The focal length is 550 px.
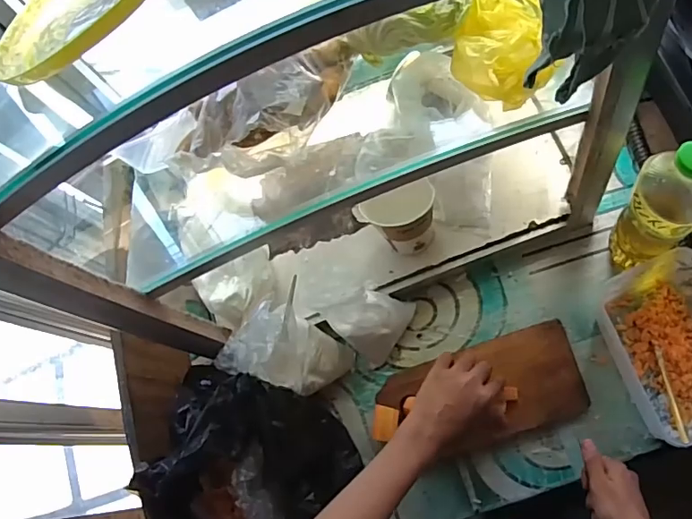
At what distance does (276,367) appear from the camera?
0.551m

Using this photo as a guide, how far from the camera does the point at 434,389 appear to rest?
53.1 cm

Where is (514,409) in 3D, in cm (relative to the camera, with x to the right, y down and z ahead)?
(18.5, 16.4, 57.0)

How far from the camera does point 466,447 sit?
1.901ft

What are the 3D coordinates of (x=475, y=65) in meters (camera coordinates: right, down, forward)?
(0.106, -0.172, 0.452)

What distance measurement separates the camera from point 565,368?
1.855 ft

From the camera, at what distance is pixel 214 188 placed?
733 mm

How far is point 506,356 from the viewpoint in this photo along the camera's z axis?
57.4 cm

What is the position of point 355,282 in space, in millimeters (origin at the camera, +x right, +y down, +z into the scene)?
(11, 24, 589)

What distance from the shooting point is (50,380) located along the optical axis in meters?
1.704

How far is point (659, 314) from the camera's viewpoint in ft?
1.837

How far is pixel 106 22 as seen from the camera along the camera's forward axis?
0.330 meters
